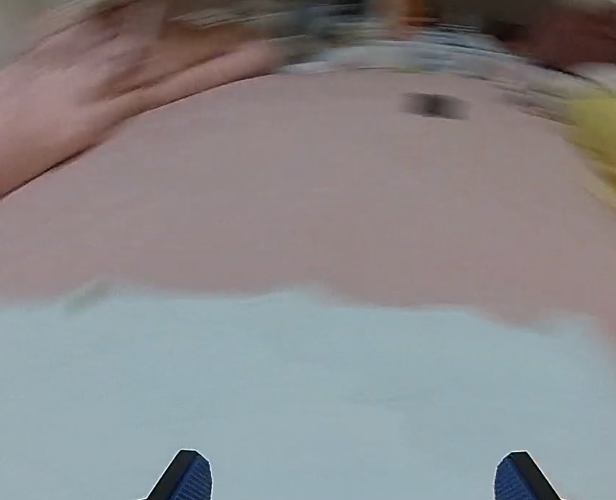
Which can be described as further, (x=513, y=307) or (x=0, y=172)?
(x=0, y=172)

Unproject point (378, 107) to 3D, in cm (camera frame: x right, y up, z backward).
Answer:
(12.8, 27.8, -82.4)

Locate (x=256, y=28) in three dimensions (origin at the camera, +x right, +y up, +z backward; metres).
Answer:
(-0.159, 0.650, -1.186)

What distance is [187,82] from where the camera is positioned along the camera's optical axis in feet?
3.26

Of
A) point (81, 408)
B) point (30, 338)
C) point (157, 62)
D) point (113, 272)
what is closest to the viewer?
point (81, 408)

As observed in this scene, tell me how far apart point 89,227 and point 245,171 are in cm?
19.0

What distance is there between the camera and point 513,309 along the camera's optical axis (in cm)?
28.4

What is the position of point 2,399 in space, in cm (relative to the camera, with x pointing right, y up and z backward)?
(-19.1, -7.9, -21.8)

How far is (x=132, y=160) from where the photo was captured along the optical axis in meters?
0.60

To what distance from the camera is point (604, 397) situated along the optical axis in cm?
20.3

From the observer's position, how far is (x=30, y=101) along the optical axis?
59.9cm

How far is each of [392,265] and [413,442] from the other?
171mm

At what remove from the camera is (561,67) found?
89.8 centimetres

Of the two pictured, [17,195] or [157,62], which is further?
[157,62]

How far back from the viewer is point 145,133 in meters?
0.73

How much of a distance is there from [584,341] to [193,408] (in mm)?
246

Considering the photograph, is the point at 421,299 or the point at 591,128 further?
the point at 591,128

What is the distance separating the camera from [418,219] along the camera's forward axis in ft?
1.33

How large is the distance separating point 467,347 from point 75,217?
421 millimetres

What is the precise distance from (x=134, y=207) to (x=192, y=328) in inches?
9.51

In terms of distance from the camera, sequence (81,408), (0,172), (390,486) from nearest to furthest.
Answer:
(390,486)
(81,408)
(0,172)

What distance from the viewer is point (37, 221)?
18.09 inches

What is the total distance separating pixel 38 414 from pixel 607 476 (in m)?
0.30
